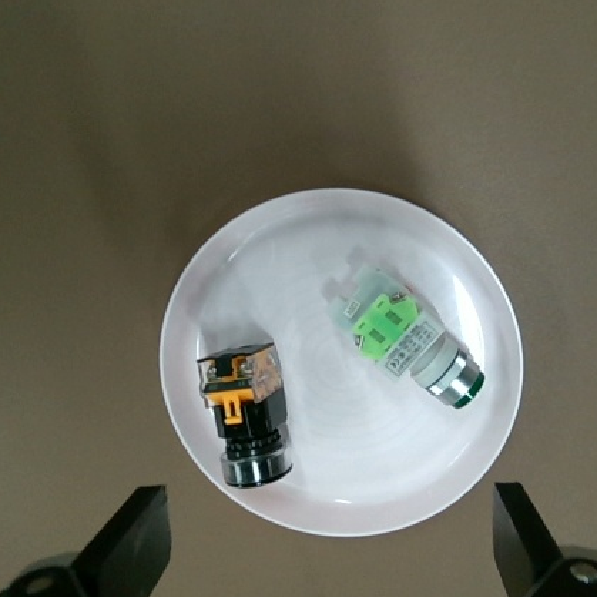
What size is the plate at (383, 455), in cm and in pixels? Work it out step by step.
True size ≈ 18.3 cm
Edges: (160, 362), (522, 362)
Size in pixels = 522 - 160 = 362 px
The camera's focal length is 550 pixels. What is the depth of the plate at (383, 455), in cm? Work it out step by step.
Depth = focal length · true size / size in pixels = 550 · 18.3 / 362 = 27.8 cm
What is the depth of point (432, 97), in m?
0.268
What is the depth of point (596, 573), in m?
0.101
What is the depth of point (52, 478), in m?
0.317
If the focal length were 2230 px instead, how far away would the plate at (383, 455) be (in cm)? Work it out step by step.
Depth = focal length · true size / size in pixels = 2230 · 18.3 / 362 = 112.7 cm
